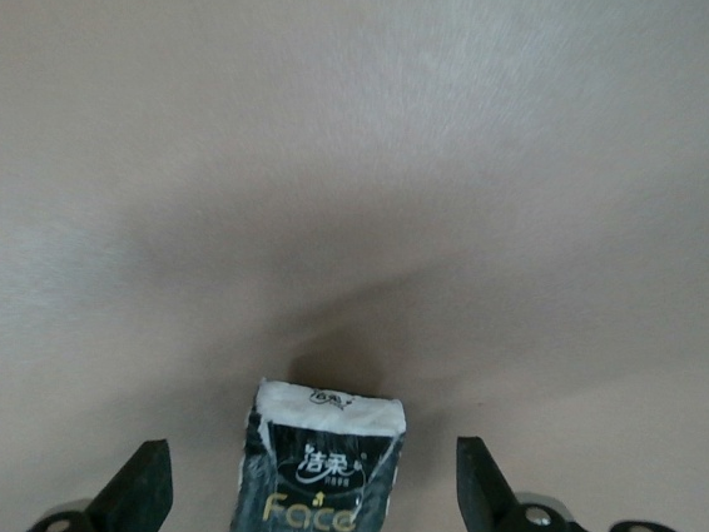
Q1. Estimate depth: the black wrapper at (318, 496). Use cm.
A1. 16.6 cm.

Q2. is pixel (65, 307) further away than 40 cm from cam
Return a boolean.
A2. False

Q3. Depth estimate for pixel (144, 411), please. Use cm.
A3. 19.2 cm.

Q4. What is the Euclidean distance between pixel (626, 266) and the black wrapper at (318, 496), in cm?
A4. 13.4 cm.

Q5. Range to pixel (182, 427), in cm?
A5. 19.3 cm.

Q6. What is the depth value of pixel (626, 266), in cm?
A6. 17.1 cm.

